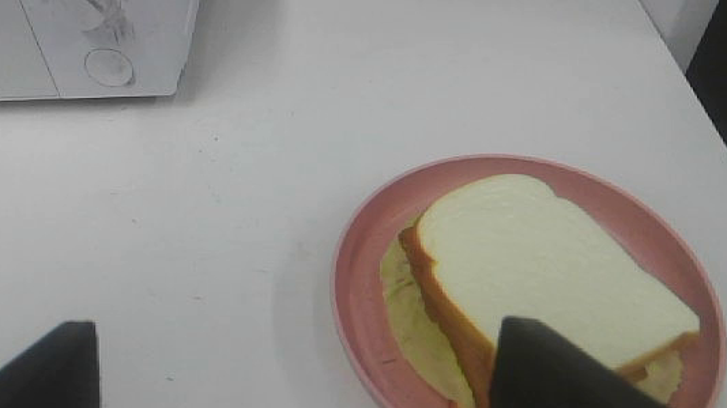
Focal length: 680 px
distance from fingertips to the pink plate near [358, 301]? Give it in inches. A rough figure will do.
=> 11
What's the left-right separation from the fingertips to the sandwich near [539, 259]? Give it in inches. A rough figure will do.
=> 5 right
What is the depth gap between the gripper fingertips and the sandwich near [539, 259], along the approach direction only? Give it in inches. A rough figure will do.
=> 9
